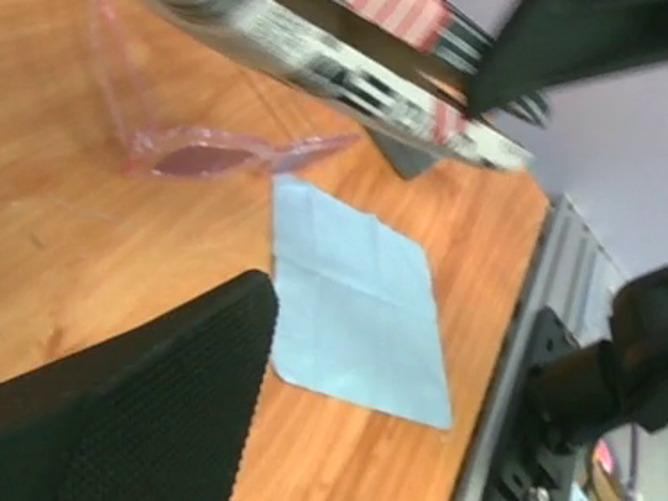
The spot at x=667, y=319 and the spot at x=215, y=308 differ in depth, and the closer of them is the spot at x=215, y=308.
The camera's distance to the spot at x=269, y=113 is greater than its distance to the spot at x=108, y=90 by 8.6 cm.
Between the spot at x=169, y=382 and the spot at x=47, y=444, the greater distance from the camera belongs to the spot at x=169, y=382.
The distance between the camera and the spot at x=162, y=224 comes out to 38.7 cm.
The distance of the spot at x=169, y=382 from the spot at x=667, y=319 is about 42.1 cm.
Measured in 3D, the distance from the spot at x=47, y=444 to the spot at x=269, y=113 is 41.7 cm.
